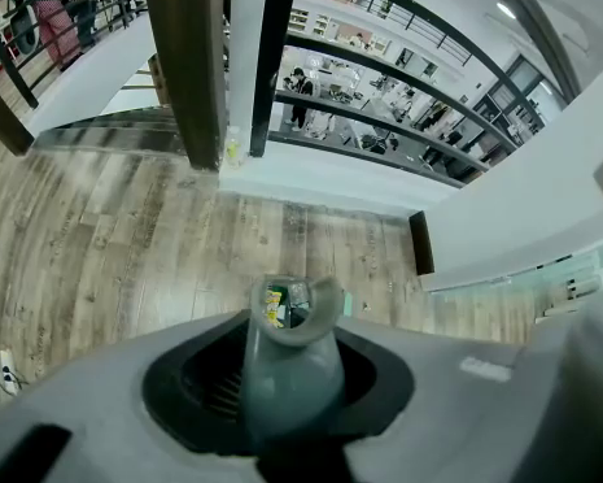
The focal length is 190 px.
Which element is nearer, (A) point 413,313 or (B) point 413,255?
(A) point 413,313

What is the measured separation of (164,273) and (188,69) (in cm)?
73.0

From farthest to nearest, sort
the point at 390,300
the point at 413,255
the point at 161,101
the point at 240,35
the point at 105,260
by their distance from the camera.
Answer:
1. the point at 161,101
2. the point at 413,255
3. the point at 390,300
4. the point at 105,260
5. the point at 240,35

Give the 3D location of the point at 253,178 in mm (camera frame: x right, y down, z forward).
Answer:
(-201, -268, 784)

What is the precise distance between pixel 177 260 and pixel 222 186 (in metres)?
0.381

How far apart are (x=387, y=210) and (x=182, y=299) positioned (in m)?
1.067

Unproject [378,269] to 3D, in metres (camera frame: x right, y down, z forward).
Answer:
(0.376, 0.140, 0.962)

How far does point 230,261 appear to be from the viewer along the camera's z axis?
30.02 inches

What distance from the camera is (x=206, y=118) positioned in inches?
21.31

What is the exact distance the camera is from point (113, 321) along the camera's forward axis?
0.544 meters

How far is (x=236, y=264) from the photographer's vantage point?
76.8cm

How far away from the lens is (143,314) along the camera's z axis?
597mm

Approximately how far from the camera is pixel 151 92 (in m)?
1.908

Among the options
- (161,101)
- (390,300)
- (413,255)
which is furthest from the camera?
(161,101)

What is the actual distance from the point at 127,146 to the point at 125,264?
2.199 feet

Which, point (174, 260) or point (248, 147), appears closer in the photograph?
point (174, 260)

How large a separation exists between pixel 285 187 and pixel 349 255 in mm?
432

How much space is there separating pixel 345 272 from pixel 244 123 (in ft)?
2.637

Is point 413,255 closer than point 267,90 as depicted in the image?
No

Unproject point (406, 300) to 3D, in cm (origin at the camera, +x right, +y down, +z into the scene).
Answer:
(53.8, 30.5, 96.5)

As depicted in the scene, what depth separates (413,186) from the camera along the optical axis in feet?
3.521

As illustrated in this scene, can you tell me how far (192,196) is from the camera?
78.0 centimetres

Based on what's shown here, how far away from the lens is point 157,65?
1.762 metres
